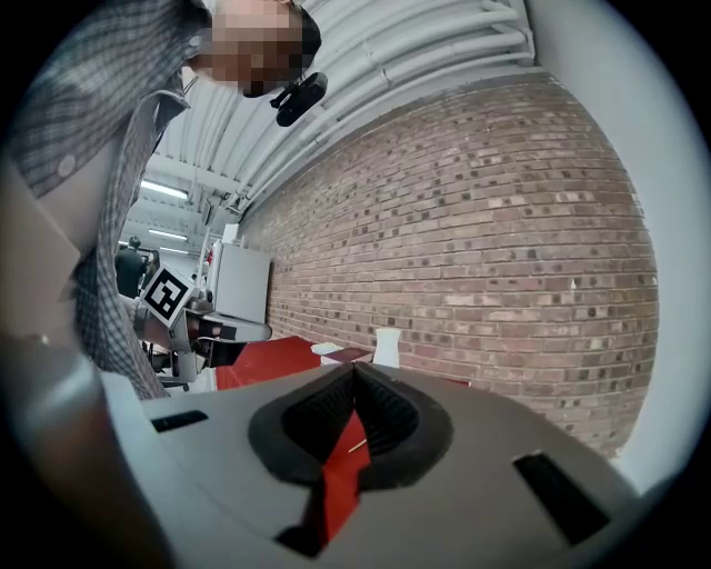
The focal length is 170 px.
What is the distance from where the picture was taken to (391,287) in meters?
0.836

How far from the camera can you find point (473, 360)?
56.1 centimetres

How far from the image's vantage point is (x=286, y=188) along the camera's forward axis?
70.63 inches

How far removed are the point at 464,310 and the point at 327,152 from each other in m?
1.709

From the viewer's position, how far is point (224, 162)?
68.10 inches

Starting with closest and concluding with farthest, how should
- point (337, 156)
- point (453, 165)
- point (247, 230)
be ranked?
point (453, 165) → point (337, 156) → point (247, 230)

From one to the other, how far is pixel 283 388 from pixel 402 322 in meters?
0.772

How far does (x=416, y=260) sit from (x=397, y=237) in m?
0.167

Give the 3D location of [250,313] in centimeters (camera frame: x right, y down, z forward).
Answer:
(-100.2, 30.1, 143.6)

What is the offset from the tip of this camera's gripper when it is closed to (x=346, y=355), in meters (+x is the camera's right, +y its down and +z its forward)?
(-0.038, 0.292, 0.652)

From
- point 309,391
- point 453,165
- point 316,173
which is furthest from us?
point 316,173

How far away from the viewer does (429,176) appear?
2.467 feet

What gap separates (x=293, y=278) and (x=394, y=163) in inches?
45.51

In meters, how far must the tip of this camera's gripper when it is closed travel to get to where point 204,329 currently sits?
0.203

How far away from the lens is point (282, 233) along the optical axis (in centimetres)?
164.3

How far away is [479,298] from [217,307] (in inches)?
70.54

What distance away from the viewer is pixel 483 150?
0.573 m

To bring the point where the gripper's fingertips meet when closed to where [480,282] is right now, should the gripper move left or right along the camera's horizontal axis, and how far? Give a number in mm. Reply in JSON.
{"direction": "right", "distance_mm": 511}

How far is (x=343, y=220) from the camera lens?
1.098 metres

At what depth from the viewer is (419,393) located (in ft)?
0.207

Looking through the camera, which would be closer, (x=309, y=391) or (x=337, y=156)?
(x=309, y=391)

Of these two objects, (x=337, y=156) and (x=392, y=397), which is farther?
(x=337, y=156)

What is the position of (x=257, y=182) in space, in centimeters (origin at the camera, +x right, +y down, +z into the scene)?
(-124.7, -126.6, 176.7)

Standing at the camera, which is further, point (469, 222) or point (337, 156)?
point (337, 156)

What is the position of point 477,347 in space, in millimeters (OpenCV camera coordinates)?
(487, 260, 561)

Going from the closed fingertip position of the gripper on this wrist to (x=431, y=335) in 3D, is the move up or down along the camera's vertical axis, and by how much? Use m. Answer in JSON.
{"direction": "down", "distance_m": 0.180}

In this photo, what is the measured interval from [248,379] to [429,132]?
61.38 inches
